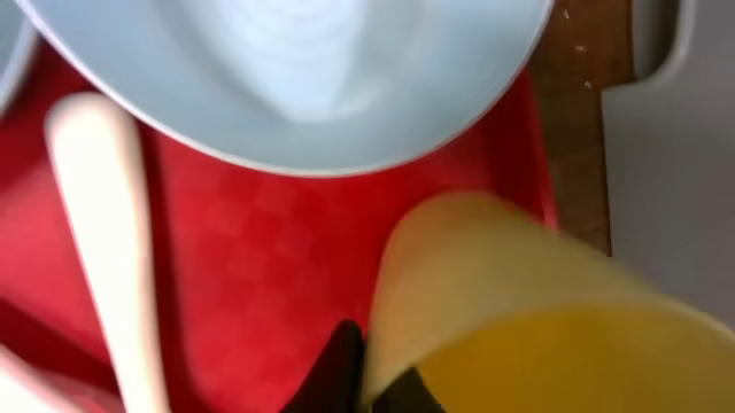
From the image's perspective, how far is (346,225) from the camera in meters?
0.140

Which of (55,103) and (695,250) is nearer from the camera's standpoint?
(55,103)

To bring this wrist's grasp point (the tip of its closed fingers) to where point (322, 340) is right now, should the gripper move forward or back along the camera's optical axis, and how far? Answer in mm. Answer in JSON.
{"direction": "forward", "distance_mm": 51}

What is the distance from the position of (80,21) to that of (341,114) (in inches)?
2.73

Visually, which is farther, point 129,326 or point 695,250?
point 695,250

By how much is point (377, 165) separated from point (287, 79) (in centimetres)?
5.3

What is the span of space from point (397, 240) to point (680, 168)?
4.74 inches

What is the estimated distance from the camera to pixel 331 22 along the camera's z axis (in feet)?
0.396

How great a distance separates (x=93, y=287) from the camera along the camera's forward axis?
0.112 m

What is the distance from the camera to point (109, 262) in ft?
0.365

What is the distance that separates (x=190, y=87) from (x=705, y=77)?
0.171 meters

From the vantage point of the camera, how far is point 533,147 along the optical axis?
143mm

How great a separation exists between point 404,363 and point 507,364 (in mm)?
76

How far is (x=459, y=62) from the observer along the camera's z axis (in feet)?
0.360

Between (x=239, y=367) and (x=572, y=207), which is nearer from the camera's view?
(x=239, y=367)

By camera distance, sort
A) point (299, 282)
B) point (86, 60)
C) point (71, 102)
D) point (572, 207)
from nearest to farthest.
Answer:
point (86, 60) → point (71, 102) → point (299, 282) → point (572, 207)

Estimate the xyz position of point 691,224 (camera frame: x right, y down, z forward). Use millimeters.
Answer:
(133, 7, 152)

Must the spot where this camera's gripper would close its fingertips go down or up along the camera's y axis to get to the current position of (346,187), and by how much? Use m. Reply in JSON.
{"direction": "up", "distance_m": 0.041}

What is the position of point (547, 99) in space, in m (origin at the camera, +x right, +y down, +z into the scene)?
(0.074, -0.045, 0.154)

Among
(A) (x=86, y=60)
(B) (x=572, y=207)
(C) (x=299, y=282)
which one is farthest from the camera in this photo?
(B) (x=572, y=207)

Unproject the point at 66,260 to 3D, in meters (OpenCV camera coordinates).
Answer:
(-0.095, 0.017, 0.116)

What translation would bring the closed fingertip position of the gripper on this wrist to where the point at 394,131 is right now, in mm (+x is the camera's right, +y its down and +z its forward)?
(8, -55, 8)

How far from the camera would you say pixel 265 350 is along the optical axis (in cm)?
14.1

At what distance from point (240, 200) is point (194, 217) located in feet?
0.052

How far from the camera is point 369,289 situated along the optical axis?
14.8 centimetres

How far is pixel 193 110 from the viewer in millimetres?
88

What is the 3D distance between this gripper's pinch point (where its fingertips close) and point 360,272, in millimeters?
51
